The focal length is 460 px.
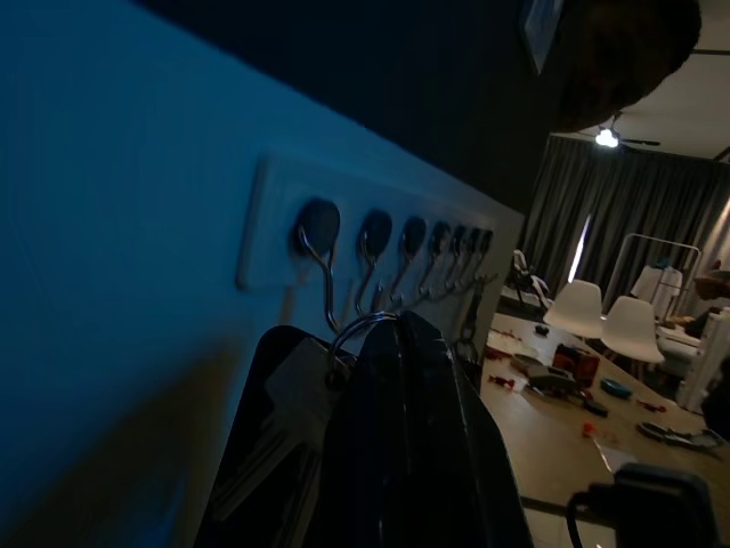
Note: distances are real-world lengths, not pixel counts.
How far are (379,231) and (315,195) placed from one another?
46mm

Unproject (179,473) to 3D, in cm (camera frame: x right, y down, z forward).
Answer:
(-4.7, 4.9, 11.3)

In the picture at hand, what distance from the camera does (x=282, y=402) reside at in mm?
98

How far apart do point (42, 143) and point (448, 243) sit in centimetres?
21.7

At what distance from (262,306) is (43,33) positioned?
75 millimetres

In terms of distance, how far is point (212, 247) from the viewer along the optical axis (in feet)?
0.336

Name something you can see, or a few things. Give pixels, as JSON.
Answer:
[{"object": "ring", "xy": [354, 329]}]

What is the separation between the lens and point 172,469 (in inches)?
4.36

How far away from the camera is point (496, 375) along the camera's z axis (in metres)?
0.916

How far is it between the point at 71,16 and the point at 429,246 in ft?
0.610

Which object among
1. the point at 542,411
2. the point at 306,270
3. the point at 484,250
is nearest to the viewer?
the point at 306,270

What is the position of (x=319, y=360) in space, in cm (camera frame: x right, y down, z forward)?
(-1.1, 1.9, 10.5)

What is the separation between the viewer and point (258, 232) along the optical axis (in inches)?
4.37

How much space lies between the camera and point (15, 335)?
74 mm

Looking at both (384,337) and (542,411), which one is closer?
(384,337)

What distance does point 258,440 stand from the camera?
0.096 meters

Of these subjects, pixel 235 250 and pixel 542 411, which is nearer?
pixel 235 250

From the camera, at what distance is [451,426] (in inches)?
2.68
